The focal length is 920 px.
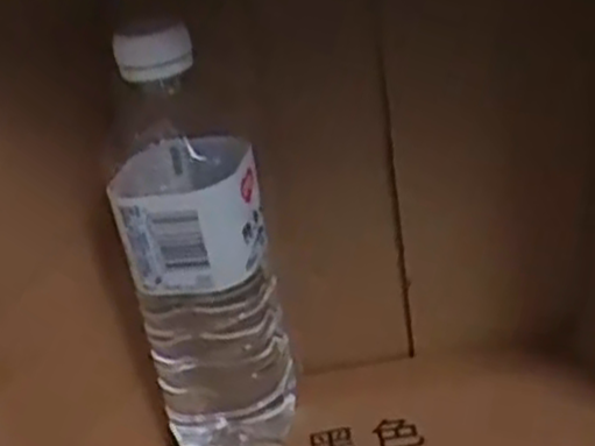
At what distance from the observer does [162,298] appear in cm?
41.6

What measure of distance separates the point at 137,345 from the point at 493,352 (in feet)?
0.628

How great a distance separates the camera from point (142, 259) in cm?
40.7

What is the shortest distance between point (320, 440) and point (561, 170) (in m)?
0.180

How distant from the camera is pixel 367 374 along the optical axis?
0.506 m

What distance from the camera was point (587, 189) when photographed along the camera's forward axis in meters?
0.482

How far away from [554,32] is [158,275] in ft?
0.654

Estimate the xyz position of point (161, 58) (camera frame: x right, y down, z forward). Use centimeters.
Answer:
(-5.7, -6.8, 38.6)

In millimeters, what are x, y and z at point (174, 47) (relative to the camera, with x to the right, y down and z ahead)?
(-52, -73, 388)

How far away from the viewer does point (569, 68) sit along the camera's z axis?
13.89 inches

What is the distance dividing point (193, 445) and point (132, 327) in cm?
7.0

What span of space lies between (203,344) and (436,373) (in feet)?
0.444

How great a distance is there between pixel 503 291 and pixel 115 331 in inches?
9.51

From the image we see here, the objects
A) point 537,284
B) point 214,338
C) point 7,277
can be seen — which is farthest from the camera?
point 537,284

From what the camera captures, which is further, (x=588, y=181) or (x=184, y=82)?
(x=588, y=181)

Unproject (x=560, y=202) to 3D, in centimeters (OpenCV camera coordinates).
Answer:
(13.7, -1.1, 47.7)

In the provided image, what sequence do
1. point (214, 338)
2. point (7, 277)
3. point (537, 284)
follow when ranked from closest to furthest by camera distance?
point (7, 277), point (214, 338), point (537, 284)

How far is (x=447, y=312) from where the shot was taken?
58.2cm

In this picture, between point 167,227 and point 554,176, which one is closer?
point 167,227

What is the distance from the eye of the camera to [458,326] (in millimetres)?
592

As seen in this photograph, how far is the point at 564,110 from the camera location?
0.391 meters

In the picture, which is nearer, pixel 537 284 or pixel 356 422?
pixel 356 422

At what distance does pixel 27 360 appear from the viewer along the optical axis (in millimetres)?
390
